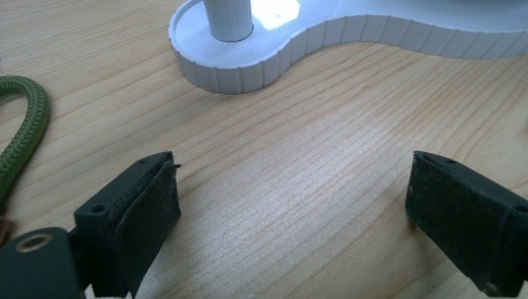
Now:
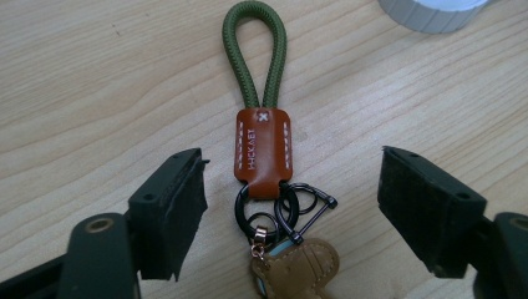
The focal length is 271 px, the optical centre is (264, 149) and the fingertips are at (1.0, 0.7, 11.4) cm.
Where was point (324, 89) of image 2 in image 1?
[82, 175]
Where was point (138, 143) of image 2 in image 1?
out of view
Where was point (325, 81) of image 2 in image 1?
[87, 164]
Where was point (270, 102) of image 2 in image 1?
out of view
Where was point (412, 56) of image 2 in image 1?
[206, 122]
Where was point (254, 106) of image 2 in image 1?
out of view
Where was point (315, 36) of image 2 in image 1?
[91, 110]
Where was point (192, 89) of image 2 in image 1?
out of view
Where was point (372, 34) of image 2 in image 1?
[162, 101]
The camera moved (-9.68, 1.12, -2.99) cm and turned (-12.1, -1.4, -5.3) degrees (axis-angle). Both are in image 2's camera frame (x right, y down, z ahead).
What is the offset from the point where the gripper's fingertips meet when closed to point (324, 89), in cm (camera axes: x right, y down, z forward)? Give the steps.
Match in image 1: (82, 175)
Lens distortion: small
Without the rotation = (82, 175) rotated by (12.1, 1.4, 5.3) degrees = (91, 101)
Disparity in x = 91 - 324 = -233 px
Pixels from centre = 91 - 264 = -173 px
Depth = (focal length × move right - pixels from centre × move ahead) / disparity = (271 × (-9.68) - (-173) × (-2.99)) / (-233) = (-2623.28 - 517.27) / (-233) = -3140.55 / (-233) = 13.5 cm
Right of the camera = (x - centre x) × depth / focal length = (324 - 264) × 13.5 / 271 = 3.0 cm
Down from the camera = (y - centre y) × depth / focal length = (89 - 149) × 13.5 / 271 = -3.0 cm
Offset = (right, down, depth) - fingertips = (3.0, -3.0, 13.5) - (1.0, 0.7, 11.4) = (2.0, -3.7, 2.1) cm
If I closed now, would that point be between the fingertips? no
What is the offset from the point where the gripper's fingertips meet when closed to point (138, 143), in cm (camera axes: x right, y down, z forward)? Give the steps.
Match in image 1: out of view, so can't triangulate
Depth by eye ≈ 12.5 cm
Right of the camera = (x - centre x) × depth / focal length = (138 - 264) × 12.5 / 271 = -5.8 cm
Down from the camera = (y - centre y) × depth / focal length = (143 - 149) × 12.5 / 271 = -0.3 cm
Offset = (right, down, depth) - fingertips = (-5.8, -0.3, 12.5) - (1.0, 0.7, 11.4) = (-6.8, -1.0, 1.1) cm
If I closed now, would that point be between the fingertips? no
